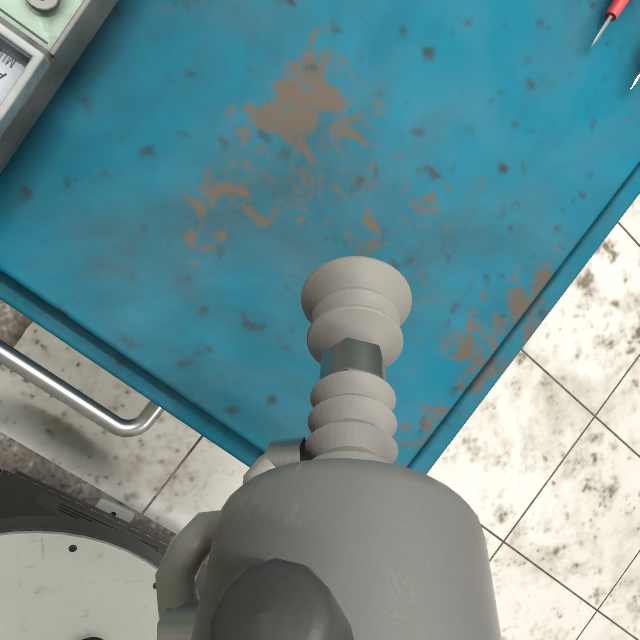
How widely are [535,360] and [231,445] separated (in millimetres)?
879

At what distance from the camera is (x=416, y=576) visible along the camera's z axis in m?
0.061

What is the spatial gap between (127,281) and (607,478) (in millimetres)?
1155

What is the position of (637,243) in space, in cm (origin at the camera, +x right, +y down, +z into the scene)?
(60.7, -14.6, 105.4)

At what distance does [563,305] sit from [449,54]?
34.39 inches

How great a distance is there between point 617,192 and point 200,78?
219mm

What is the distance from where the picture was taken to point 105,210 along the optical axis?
0.739ft

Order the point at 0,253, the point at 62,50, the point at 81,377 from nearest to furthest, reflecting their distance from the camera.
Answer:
1. the point at 62,50
2. the point at 0,253
3. the point at 81,377

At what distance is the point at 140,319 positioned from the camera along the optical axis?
0.235 metres

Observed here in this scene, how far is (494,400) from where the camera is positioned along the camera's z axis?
3.338 ft

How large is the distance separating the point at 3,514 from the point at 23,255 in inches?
22.02

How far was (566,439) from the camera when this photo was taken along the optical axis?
1074 mm

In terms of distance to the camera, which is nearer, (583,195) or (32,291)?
(32,291)

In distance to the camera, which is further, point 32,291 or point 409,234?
point 409,234

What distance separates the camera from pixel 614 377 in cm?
108.4

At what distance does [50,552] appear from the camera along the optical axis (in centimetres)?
60.0

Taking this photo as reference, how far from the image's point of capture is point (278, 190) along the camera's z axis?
24.3 cm

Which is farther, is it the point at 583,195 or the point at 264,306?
the point at 583,195

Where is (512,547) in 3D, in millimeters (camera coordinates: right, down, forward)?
(376, 445, 1077)

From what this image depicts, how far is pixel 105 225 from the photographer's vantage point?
226mm

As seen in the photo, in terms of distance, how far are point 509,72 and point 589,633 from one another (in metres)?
1.282

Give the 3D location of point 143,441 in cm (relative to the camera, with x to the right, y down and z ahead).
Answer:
(-27.5, 18.9, 85.7)

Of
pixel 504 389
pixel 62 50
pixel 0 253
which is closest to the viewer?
pixel 62 50
